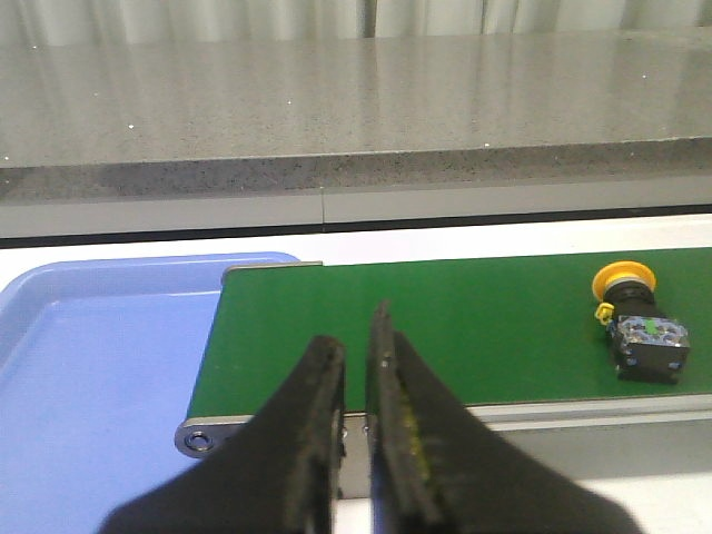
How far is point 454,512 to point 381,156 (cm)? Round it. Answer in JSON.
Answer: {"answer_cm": 52}
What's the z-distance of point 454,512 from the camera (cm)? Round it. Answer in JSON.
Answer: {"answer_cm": 6}
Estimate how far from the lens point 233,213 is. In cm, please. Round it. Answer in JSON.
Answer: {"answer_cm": 59}
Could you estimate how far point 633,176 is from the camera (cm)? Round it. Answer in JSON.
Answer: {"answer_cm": 59}
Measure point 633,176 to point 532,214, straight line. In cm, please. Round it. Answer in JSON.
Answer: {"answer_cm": 11}
